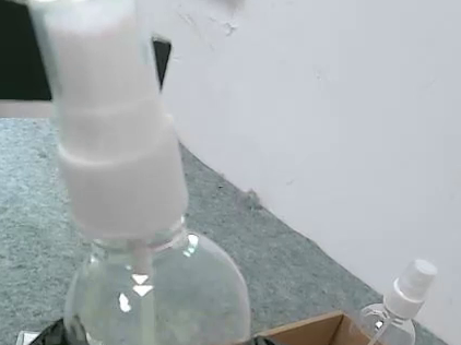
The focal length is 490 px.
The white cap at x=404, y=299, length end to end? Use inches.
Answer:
Around 1.6 in, longest side.
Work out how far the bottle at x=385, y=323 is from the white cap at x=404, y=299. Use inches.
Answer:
Roughly 1.1 in.
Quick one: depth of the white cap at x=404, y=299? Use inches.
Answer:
12.7 in.
